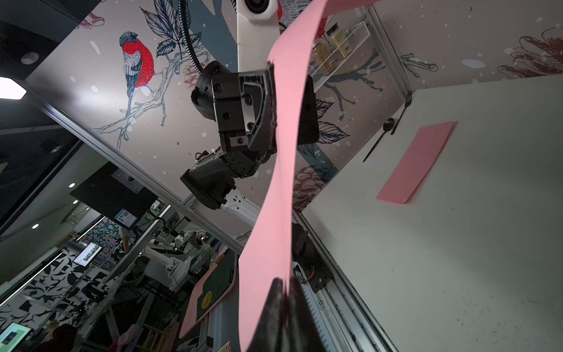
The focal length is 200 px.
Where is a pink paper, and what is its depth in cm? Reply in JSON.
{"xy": [427, 144], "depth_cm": 62.3}
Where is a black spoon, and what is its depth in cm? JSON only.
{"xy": [390, 122], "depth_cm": 79.5}
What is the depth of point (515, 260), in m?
0.34
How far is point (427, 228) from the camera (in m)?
0.47
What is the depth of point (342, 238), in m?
0.62
